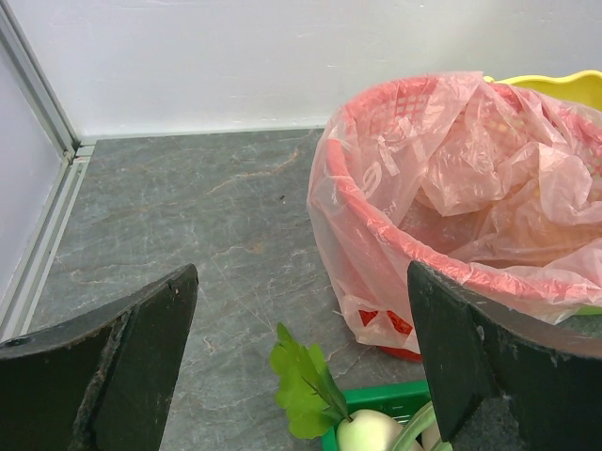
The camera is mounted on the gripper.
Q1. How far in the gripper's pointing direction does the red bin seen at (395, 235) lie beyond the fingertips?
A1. The red bin seen at (395, 235) lies ahead of the gripper tips, along the gripper axis, by 62 mm.

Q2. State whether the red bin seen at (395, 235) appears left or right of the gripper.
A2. Measured against the claw, the red bin seen at (395, 235) lies right.

